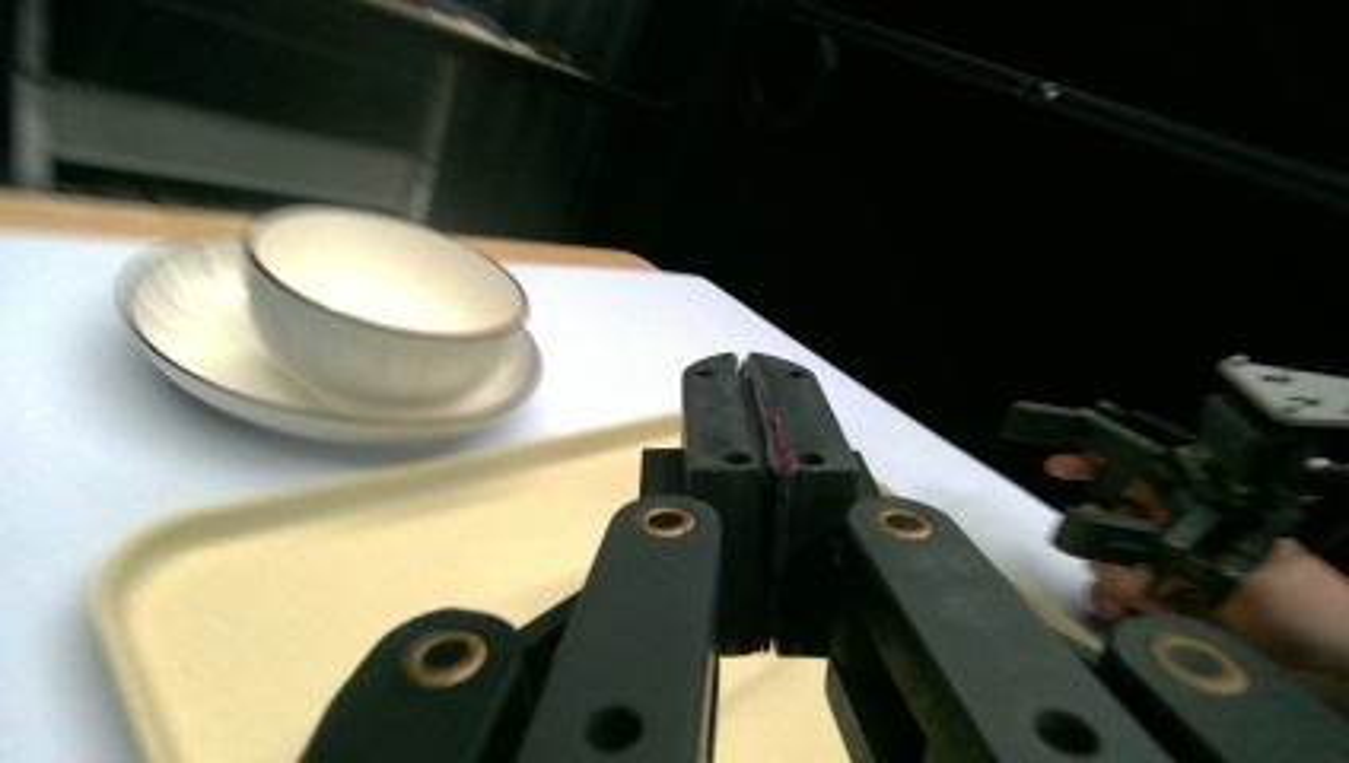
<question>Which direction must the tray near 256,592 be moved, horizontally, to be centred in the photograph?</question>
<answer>Right</answer>
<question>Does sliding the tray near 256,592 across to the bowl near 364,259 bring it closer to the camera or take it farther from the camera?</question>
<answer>Farther</answer>
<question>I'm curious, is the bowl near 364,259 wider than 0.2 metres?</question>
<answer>Nope</answer>
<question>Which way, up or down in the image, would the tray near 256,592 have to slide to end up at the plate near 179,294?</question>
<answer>Up</answer>
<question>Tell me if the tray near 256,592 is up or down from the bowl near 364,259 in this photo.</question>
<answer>Down</answer>
